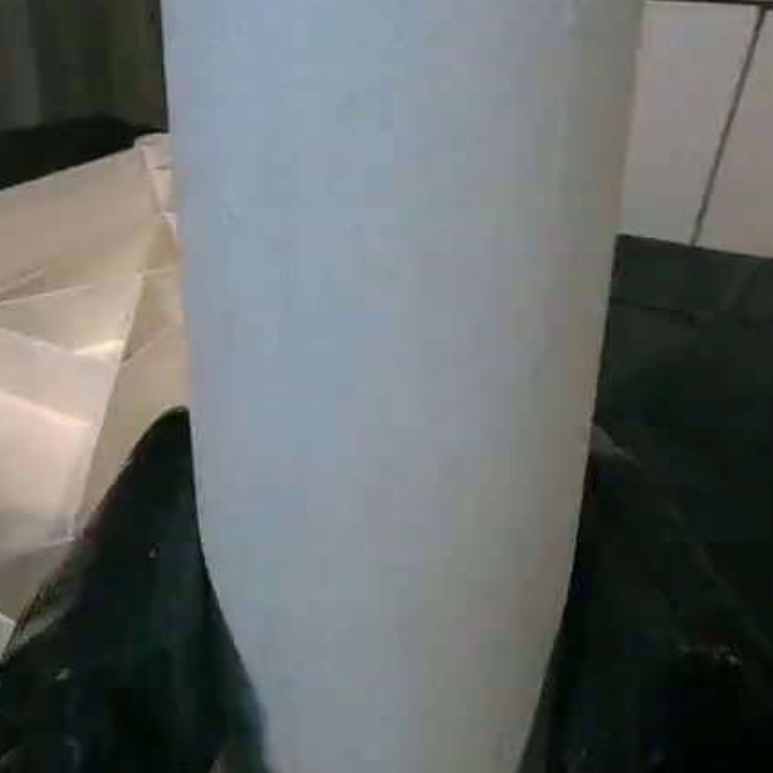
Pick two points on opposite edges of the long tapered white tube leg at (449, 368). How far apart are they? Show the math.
Physical size ≈ 3.8 cm
Edges: (193, 368), (596, 368)
Apparent size = 596 − 193 = 403 px
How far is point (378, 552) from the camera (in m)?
0.064
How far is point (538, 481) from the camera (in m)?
0.067
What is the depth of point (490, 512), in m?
0.065
